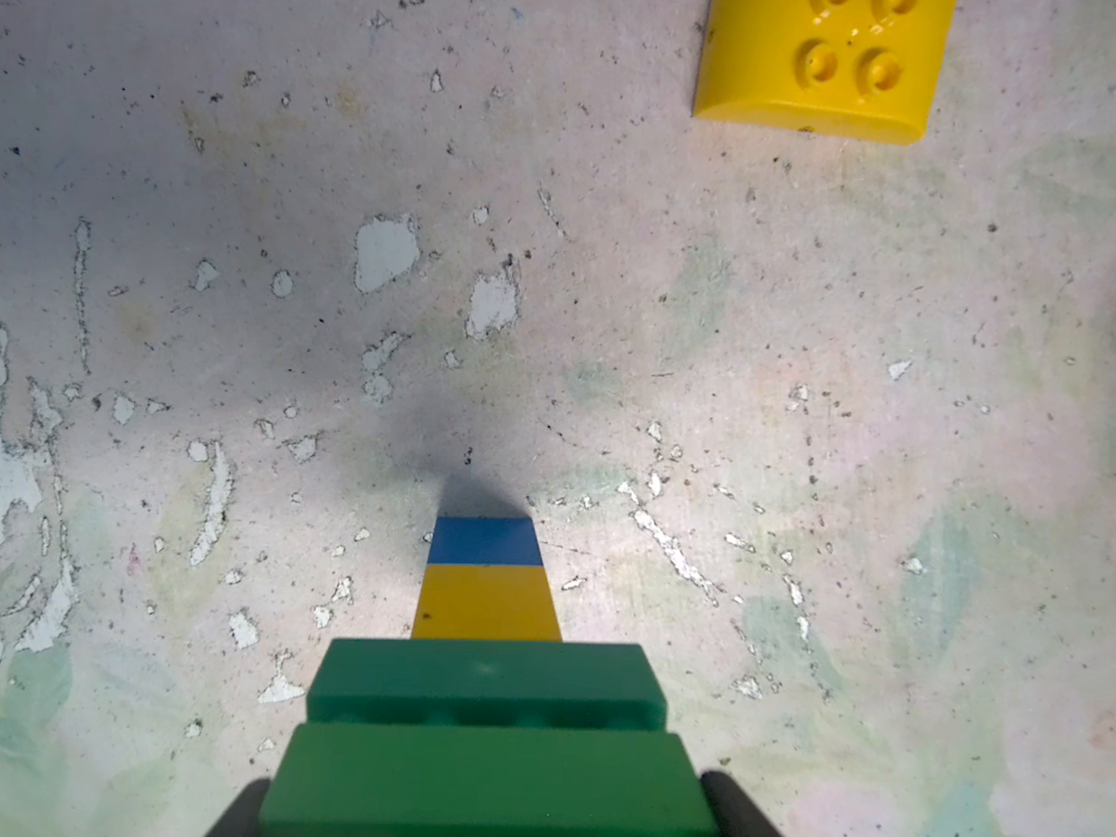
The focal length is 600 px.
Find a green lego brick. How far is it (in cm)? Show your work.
Location: (430, 832)
Endpoints: (261, 832), (716, 832)
Apparent span = 716 − 261 = 455 px
Actual span ≈ 5.7 cm
Depth = focal length × actual span ÷ apparent span = 600 × 5.7 ÷ 455 = 7.5 cm
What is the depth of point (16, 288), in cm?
18.2
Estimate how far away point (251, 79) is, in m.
0.171
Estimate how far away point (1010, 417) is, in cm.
19.0
